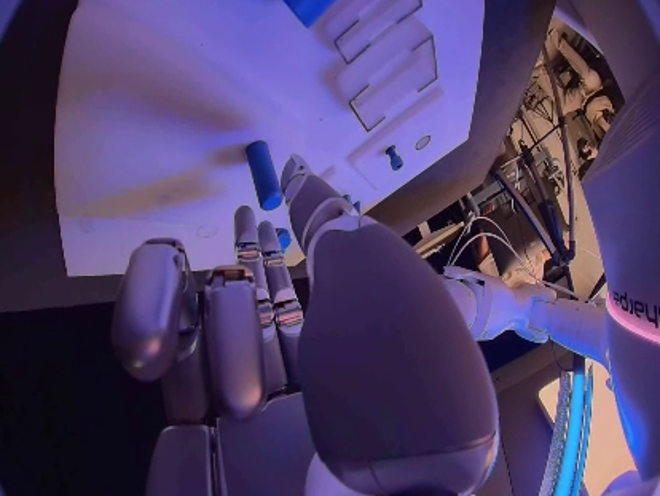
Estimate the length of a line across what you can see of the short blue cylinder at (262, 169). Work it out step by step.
Actual size ~ 4.3 cm
Opposite edges: (255, 142), (273, 209)
Apparent size = sqrt((273 - 255)**2 + (209 - 142)**2) = 69 px
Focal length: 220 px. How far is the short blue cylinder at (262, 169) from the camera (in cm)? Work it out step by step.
Distance = focal length * actual size / apparent size = 220 * 4.3 / 69 = 13.7 cm
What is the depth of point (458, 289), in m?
0.34
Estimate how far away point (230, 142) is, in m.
0.14
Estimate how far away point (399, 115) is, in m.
0.18
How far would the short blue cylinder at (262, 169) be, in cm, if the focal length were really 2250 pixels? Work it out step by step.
Distance = focal length * actual size / apparent size = 2250 * 4.3 / 69 = 140.2 cm
